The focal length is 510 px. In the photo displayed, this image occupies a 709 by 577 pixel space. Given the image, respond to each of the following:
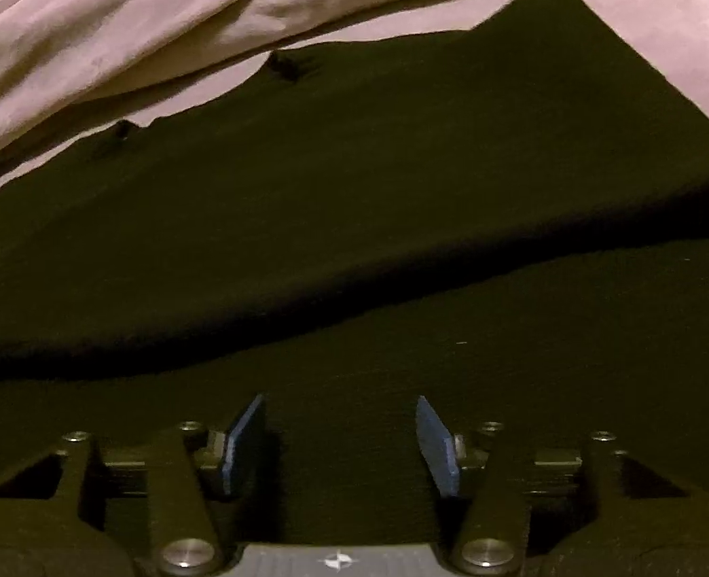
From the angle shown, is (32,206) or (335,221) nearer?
(335,221)

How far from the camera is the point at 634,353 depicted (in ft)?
0.514

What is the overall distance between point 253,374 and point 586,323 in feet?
0.408

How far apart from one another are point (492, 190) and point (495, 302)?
67 mm

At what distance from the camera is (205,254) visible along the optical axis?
0.244 meters

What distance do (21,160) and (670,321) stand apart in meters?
0.549

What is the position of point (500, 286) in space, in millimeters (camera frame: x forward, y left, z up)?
(191, -56, 1)

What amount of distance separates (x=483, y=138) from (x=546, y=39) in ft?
0.303

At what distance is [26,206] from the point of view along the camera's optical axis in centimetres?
32.9

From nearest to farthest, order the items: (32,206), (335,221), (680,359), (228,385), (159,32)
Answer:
(680,359)
(228,385)
(335,221)
(32,206)
(159,32)

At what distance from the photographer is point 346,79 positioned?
0.336 meters

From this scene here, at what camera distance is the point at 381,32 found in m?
0.412

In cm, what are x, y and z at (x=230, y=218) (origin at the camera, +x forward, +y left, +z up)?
(26.0, 6.5, 3.7)

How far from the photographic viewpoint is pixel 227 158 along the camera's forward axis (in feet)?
0.997

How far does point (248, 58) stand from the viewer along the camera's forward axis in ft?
1.438

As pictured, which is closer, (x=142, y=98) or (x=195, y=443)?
(x=195, y=443)

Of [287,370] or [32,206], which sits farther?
[32,206]

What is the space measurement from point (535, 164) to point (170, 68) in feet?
1.200

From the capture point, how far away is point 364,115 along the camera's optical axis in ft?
0.984

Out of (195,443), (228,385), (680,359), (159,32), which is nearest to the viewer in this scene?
(195,443)

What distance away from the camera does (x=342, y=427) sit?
0.165m

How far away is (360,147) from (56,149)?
0.335 metres

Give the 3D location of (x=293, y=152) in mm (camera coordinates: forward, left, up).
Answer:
(289, 35, 79)
